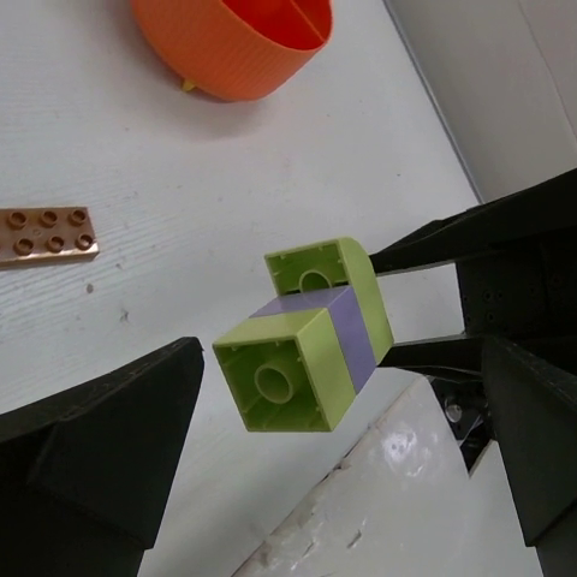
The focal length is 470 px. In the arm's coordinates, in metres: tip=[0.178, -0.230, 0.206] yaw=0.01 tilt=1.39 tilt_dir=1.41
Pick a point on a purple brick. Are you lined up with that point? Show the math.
Purple brick: at (338, 299)
Where the gripper would land if lowered vertically: (338, 346)
Error right in the picture ≈ -0.006 m
Error up in the picture ≈ 0.012 m
Picture right, in the arm's axes = (cos(yaw), sin(yaw)) = (cos(0.01), sin(0.01)) = (1.000, 0.010)
Picture up, in the arm's axes = (-sin(yaw), cos(yaw)) = (-0.010, 1.000)
Move = error right · picture right + error up · picture up = -0.006 · (1.000, 0.010) + 0.012 · (-0.010, 1.000) = (-0.006, 0.012) m
Goal = tip + move = (0.178, -0.230) + (-0.006, 0.012) = (0.172, -0.218) m
Distance to move = √((-0.006)² + 0.012²) = 0.013 m
Lined up (within 0.02 m)? 0.013 < 0.02, so yes
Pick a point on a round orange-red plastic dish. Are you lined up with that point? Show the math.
Round orange-red plastic dish: at (235, 48)
Where the gripper would land if lowered vertically: (338, 346)
Error right in the picture ≈ 0.002 m
Error up in the picture ≈ 0.256 m
Picture right, in the arm's axes = (cos(yaw), sin(yaw)) = (cos(0.01), sin(0.01)) = (1.000, 0.010)
Picture up, in the arm's axes = (-sin(yaw), cos(yaw)) = (-0.010, 1.000)
Move = error right · picture right + error up · picture up = 0.002 · (1.000, 0.010) + 0.256 · (-0.010, 1.000) = (-0.001, 0.256) m
Goal = tip + move = (0.178, -0.230) + (-0.001, 0.256) = (0.177, 0.026) m
Distance to move = √((-0.001)² + 0.256²) = 0.256 m
Lined up (within 0.02 m)? 0.256 ≥ 0.02, so no
